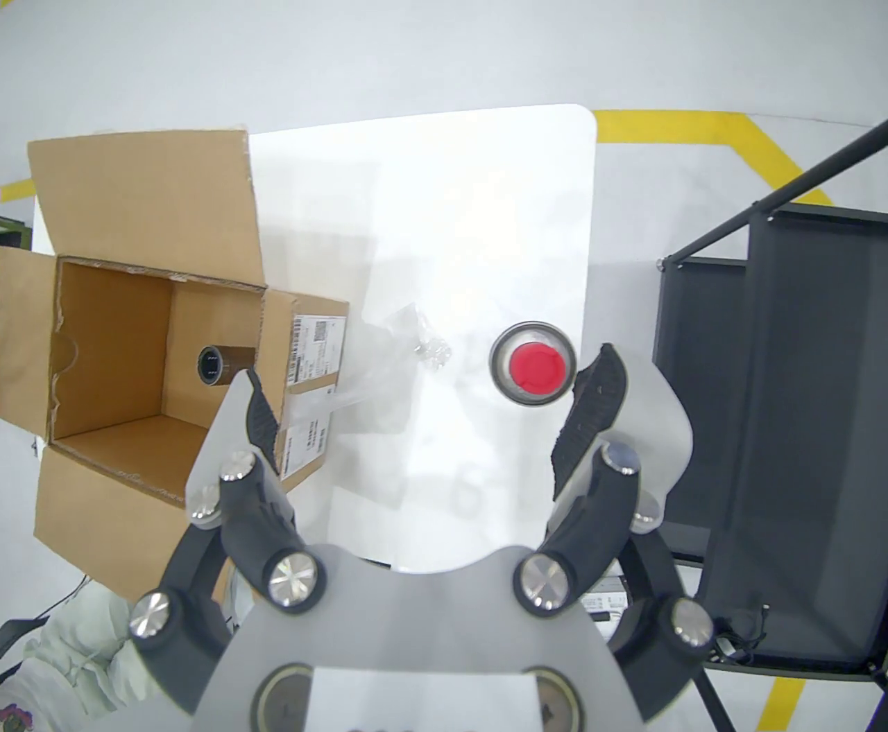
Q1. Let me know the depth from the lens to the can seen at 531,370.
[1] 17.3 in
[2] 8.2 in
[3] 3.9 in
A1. [2] 8.2 in

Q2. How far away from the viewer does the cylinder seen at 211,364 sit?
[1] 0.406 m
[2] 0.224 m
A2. [1] 0.406 m

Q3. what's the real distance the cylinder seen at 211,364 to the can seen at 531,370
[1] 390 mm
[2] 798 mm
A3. [1] 390 mm

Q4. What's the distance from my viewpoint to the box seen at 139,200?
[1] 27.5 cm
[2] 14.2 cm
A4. [1] 27.5 cm

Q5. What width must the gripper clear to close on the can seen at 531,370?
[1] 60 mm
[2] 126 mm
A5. [1] 60 mm

